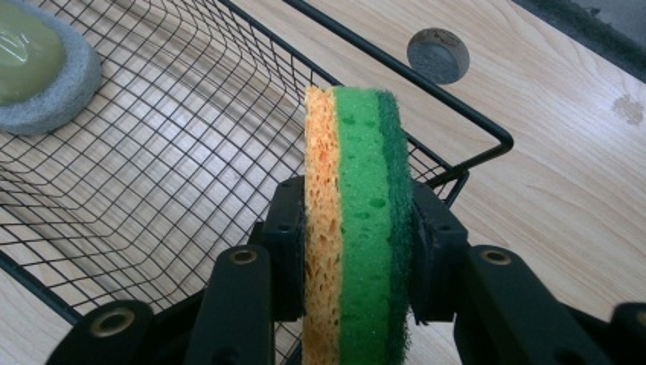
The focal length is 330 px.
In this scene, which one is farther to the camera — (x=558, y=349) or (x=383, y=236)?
(x=383, y=236)

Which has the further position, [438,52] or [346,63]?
[438,52]

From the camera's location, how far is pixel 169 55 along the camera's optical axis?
23.3cm

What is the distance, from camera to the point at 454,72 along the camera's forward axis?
0.253 meters

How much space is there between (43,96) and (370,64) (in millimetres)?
213

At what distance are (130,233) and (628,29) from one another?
140.5cm

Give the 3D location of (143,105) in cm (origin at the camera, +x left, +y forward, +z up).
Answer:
(12.1, 22.3, 5.2)

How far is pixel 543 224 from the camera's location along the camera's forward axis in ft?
0.746

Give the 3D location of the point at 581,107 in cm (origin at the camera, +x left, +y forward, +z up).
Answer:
(-19.9, 25.2, 5.8)

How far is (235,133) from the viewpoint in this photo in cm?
22.4

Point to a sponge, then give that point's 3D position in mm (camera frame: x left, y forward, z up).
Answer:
[354, 221], at (-7, 74, -9)

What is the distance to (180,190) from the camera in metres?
0.212

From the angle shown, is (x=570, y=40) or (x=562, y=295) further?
(x=570, y=40)

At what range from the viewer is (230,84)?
0.232 metres

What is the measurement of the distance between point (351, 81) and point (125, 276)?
0.196 m

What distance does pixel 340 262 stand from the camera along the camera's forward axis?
0.241ft

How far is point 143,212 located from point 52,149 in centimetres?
7.3

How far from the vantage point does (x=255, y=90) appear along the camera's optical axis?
0.761 feet
